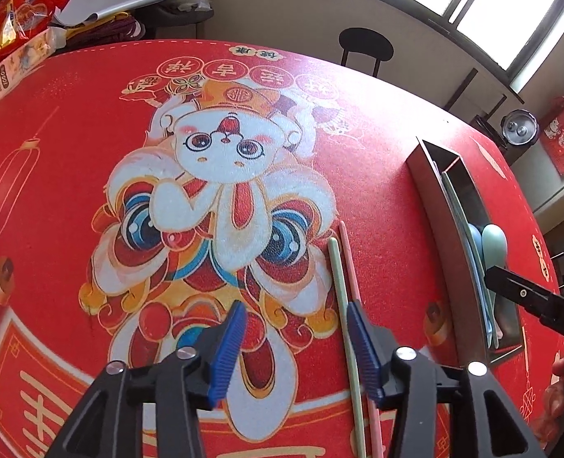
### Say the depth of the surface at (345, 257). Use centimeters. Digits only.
20.7

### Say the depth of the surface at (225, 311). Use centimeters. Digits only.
16.6

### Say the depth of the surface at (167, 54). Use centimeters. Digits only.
33.2

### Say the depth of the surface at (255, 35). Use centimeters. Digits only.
90.4

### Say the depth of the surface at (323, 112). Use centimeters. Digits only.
31.8

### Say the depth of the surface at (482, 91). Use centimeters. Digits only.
100.7

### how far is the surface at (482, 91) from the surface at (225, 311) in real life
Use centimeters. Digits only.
175.9

